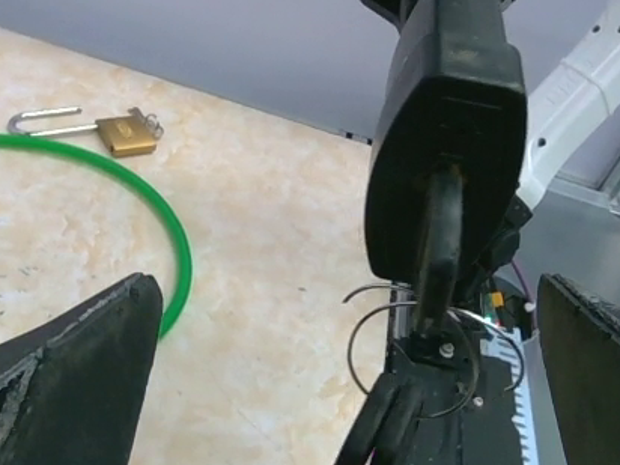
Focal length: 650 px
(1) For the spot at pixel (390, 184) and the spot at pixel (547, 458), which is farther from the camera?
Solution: the spot at pixel (547, 458)
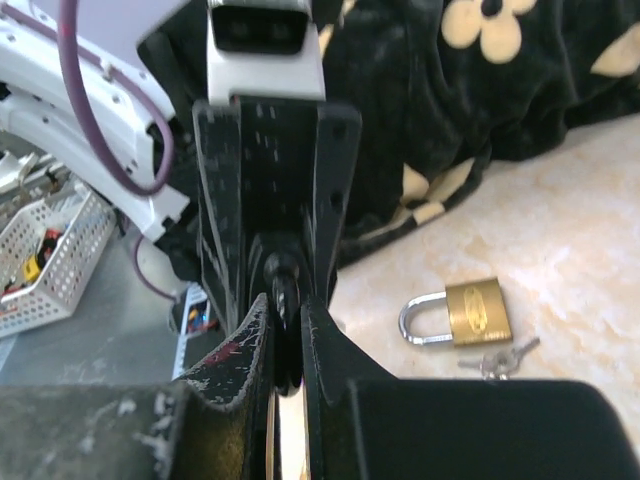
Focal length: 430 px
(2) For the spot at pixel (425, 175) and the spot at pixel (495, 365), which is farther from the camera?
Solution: the spot at pixel (425, 175)
